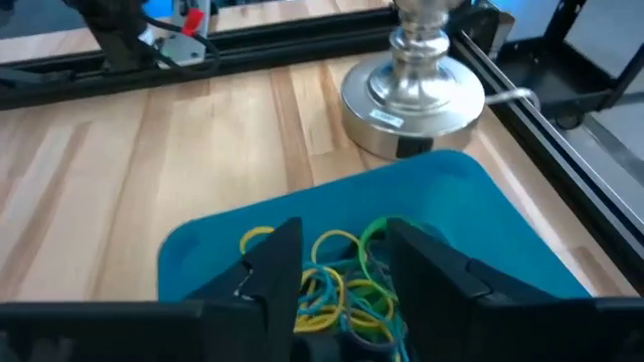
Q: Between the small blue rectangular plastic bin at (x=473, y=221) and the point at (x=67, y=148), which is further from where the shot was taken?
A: The point at (x=67, y=148)
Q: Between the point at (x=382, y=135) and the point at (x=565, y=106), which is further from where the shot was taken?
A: The point at (x=565, y=106)
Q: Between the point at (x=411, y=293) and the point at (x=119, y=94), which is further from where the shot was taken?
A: The point at (x=119, y=94)
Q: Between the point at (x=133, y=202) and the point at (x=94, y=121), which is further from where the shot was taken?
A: The point at (x=94, y=121)
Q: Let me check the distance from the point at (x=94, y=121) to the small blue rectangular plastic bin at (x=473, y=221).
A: 0.376 m
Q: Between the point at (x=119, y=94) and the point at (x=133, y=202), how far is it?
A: 0.172 m
